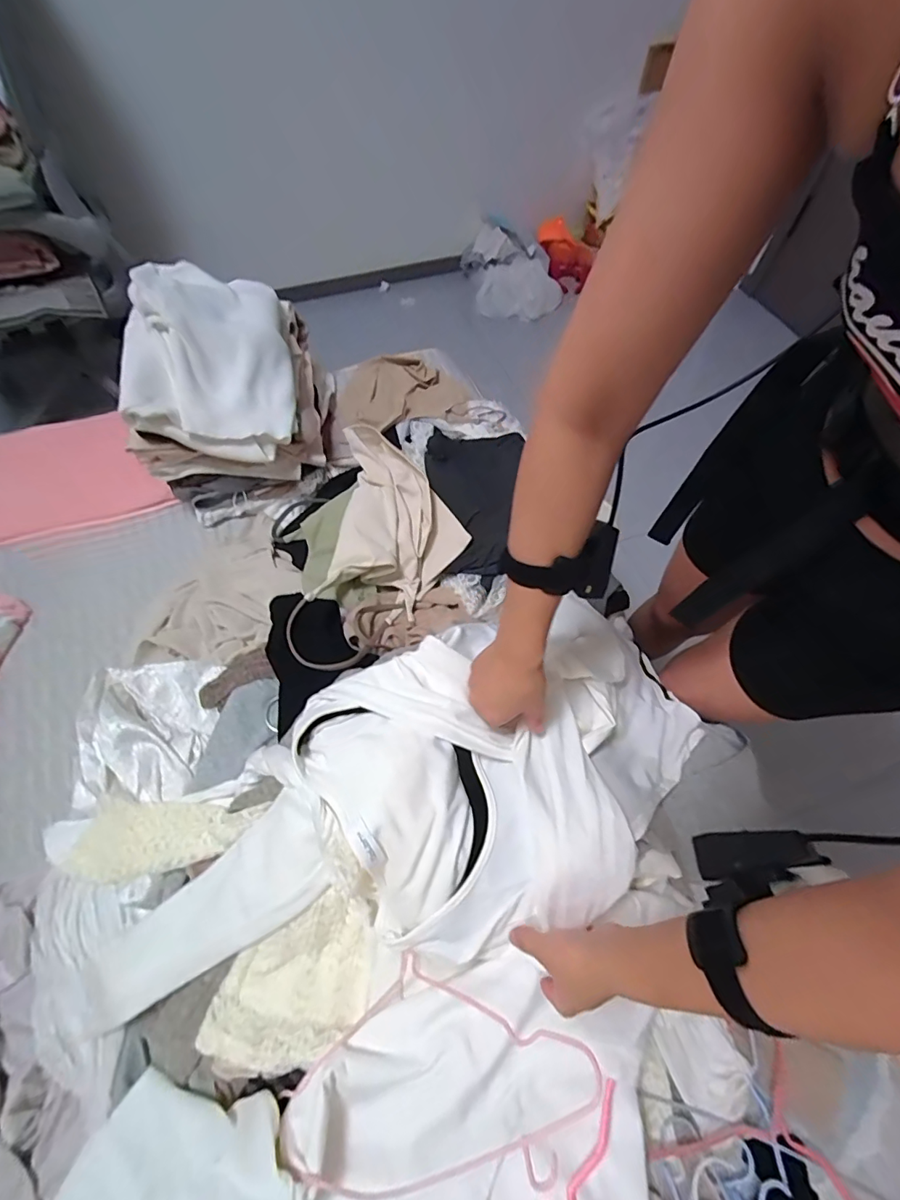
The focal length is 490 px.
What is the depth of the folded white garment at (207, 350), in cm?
77.7
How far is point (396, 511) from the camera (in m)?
0.666
